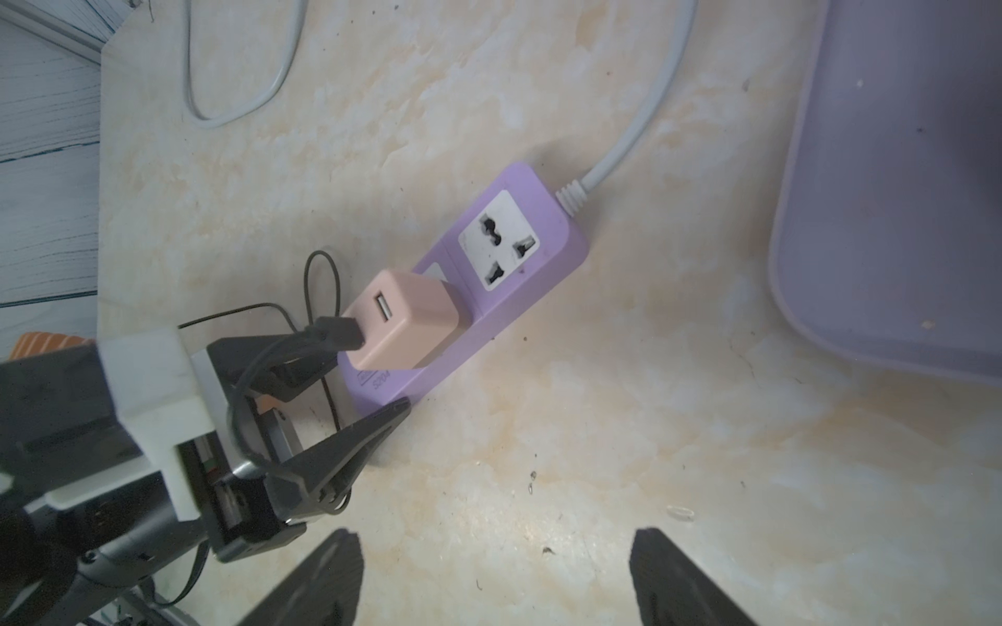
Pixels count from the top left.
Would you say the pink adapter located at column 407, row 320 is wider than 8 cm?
No.
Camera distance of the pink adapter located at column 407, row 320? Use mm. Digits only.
142
